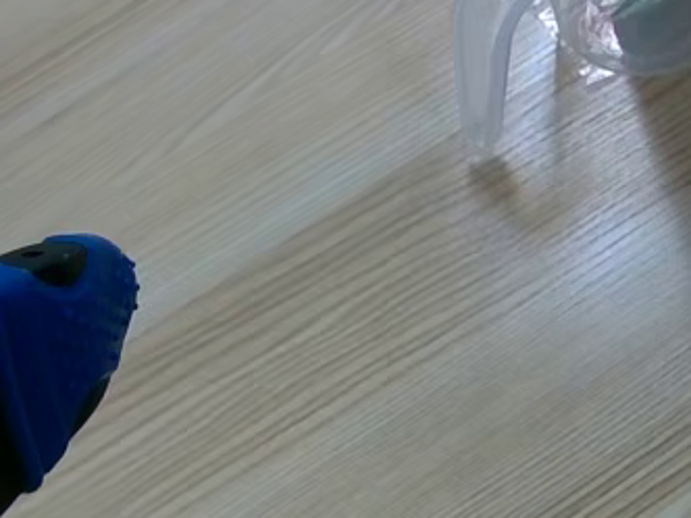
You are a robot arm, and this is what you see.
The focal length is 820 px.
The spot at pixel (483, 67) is 47 mm above the table.
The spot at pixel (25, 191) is 0 mm above the table.
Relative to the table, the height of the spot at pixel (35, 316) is 215 mm.
